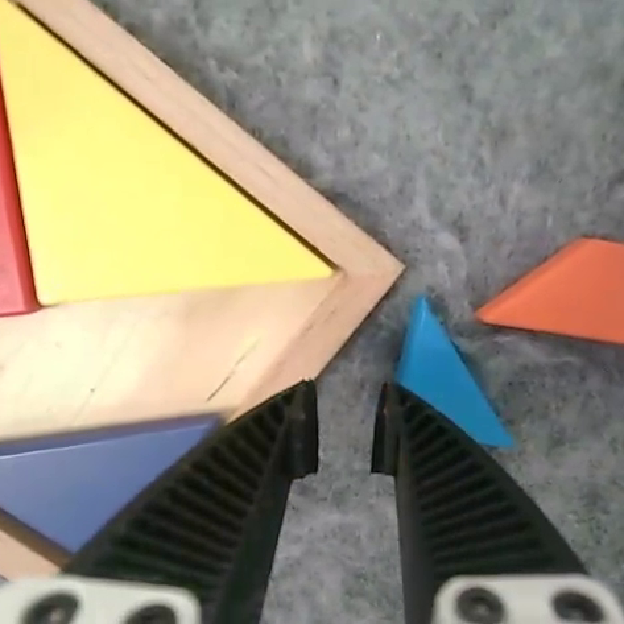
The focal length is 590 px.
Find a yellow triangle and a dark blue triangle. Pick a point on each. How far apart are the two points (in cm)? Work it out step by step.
Yellow triangle: at (127, 177), depth ~ 13.5 cm
Dark blue triangle: at (73, 478), depth ~ 14.3 cm
Gap across the image ~ 7.2 cm
Depth gap = 14.3 - 13.5 = 0.8 cm
Straight-line distance = sqrt(gap across the image**2 + depth gap**2) = sqrt(7.2**2 + 0.8**2) = 7.2 cm
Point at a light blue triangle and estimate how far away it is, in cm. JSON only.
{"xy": [450, 380], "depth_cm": 15.0}
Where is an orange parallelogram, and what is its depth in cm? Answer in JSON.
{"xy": [612, 290], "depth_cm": 15.1}
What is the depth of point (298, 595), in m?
0.163
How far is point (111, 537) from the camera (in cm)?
8.5
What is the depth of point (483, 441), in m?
0.155
